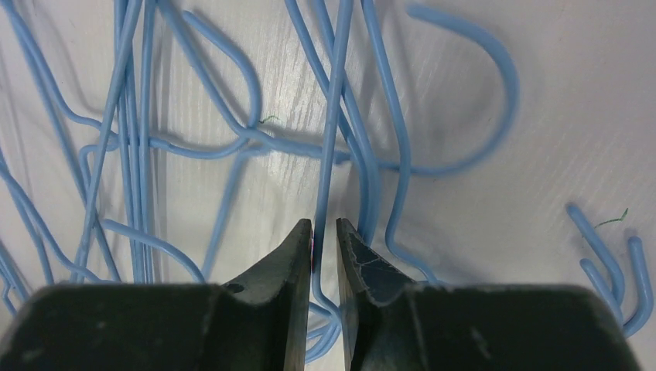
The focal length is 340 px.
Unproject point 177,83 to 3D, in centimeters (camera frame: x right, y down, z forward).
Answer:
(-6.5, -4.5, 14.5)

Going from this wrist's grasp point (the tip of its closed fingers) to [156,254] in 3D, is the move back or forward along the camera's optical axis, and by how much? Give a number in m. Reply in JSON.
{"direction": "forward", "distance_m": 0.048}

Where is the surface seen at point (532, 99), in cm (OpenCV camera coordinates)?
(6.9, -2.9, 11.1)

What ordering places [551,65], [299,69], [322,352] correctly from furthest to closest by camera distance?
1. [322,352]
2. [299,69]
3. [551,65]

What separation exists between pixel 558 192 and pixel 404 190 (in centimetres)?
5.5

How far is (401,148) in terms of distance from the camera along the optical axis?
0.425ft

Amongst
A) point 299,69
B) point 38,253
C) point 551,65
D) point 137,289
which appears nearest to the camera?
point 137,289

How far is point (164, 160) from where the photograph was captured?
16.6 centimetres

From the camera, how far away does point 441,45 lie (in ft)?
0.366

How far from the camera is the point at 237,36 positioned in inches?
5.11

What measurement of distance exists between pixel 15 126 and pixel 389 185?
209 millimetres

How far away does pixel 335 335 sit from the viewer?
179 millimetres

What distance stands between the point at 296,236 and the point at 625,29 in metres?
0.118

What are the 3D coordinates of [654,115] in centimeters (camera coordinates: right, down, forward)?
(10.2, -2.2, 10.3)

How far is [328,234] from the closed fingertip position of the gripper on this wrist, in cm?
0.9

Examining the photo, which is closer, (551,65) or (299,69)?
(551,65)

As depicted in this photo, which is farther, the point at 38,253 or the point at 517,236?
the point at 38,253

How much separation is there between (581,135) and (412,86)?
0.058 m

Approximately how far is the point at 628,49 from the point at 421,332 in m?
0.118

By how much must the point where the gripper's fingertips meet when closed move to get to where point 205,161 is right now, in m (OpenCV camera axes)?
(-0.056, -0.029, 0.009)

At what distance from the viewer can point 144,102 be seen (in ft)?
0.496

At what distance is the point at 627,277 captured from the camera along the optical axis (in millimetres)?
127

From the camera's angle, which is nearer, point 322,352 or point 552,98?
point 552,98

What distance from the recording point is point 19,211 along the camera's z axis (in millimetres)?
218

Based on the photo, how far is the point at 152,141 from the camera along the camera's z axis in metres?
0.160

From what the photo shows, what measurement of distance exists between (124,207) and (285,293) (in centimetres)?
16.0

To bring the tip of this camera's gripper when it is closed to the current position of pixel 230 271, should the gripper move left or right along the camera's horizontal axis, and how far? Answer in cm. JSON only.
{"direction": "left", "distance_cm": 5.1}
